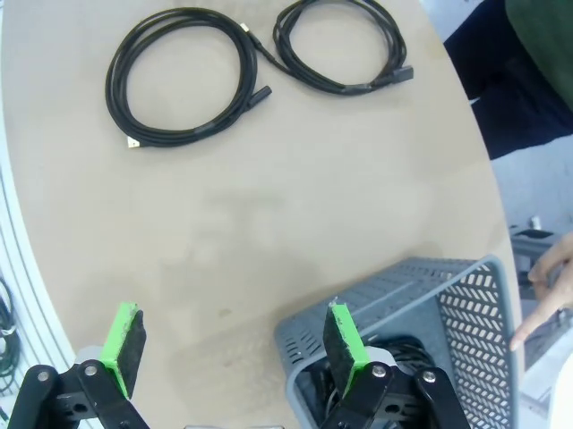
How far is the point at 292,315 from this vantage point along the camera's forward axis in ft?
1.135

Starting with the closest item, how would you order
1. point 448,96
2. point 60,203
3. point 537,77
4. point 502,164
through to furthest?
point 60,203, point 448,96, point 537,77, point 502,164

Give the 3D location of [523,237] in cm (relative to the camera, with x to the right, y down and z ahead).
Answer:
(110.7, 6.7, 124.4)

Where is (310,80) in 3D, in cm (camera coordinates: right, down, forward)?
(2.6, -15.8, 33.9)

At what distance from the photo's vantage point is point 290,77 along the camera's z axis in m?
0.347

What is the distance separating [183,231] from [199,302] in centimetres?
7.6

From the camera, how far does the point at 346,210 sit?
36.0 cm

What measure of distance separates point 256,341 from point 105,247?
0.629ft

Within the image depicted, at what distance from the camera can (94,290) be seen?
0.994ft

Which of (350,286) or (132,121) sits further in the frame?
(350,286)

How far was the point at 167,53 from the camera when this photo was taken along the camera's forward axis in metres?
0.318

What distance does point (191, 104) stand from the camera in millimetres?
325

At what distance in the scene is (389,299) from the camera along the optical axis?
0.276 metres

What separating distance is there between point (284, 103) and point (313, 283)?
0.202 metres

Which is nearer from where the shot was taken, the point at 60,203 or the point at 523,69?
the point at 60,203

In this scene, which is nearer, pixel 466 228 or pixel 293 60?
pixel 293 60

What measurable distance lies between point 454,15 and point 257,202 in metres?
1.746

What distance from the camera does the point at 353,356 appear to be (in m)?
0.097

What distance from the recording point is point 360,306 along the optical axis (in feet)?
0.946

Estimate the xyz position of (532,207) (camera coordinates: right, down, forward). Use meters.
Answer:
(1.393, -0.087, 1.478)

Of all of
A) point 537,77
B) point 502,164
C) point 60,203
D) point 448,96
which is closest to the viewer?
point 60,203

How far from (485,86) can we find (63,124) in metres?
0.779

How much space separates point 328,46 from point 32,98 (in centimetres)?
36.8
